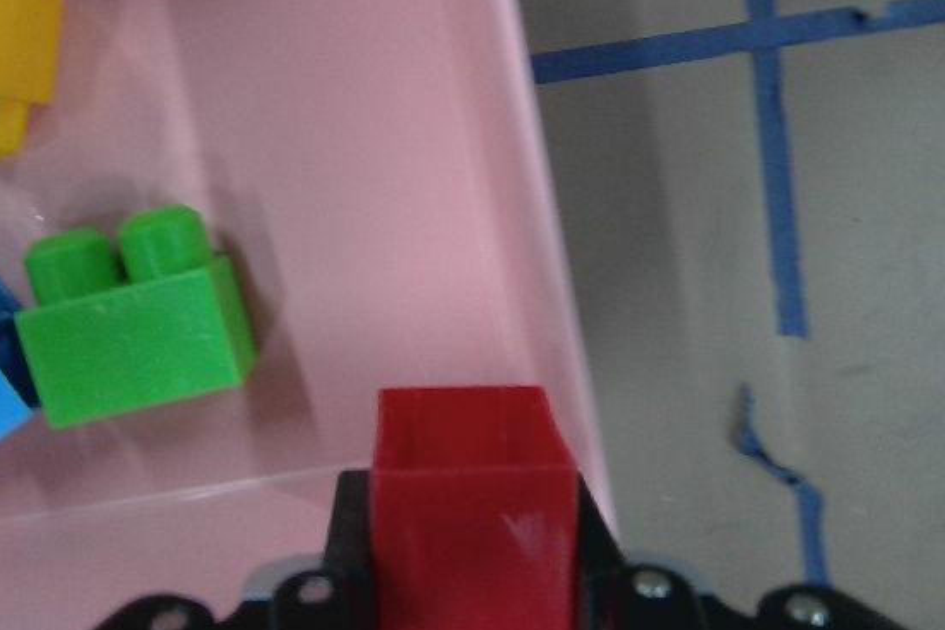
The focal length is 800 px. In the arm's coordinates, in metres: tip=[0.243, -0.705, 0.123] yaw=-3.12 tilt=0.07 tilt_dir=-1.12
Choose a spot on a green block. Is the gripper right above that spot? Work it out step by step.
Green block: pixel (141, 329)
Spot straight below the gripper: (459, 517)
Offset right in the picture ≈ -0.095 m
Offset up in the picture ≈ 0.025 m
Picture right, in the arm's axes = (cos(yaw), sin(yaw)) = (cos(-3.12), sin(-3.12)) = (-1.000, -0.022)
Picture up, in the arm's axes = (-sin(yaw), cos(yaw)) = (0.022, -1.000)
Move = offset right * picture right + offset up * picture up = -0.095 * (-1.000, -0.022) + 0.025 * (0.022, -1.000) = (0.096, -0.023) m
Goal = tip + move = (0.243, -0.705) + (0.096, -0.023) = (0.339, -0.728) m
Length of the move = sqrt(0.096^2 + (-0.023)^2) = 0.099 m
Lined up (within 0.02 m)? 0.099 >= 0.02, so no
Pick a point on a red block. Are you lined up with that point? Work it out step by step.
Red block: pixel (475, 495)
Spot straight below the gripper: (459, 517)
Offset right in the picture ≈ 0.001 m
Offset up in the picture ≈ 0.019 m
Picture right, in the arm's axes = (cos(yaw), sin(yaw)) = (cos(-3.12), sin(-3.12)) = (-1.000, -0.022)
Picture up, in the arm's axes = (-sin(yaw), cos(yaw)) = (0.022, -1.000)
Move = offset right * picture right + offset up * picture up = 0.001 * (-1.000, -0.022) + 0.019 * (0.022, -1.000) = (-0.001, -0.019) m
Goal = tip + move = (0.243, -0.705) + (-0.001, -0.019) = (0.242, -0.724) m
Length of the move = sqrt((-0.001)^2 + (-0.019)^2) = 0.019 m
Lined up (within 0.02 m)? 0.019 < 0.02, so yes
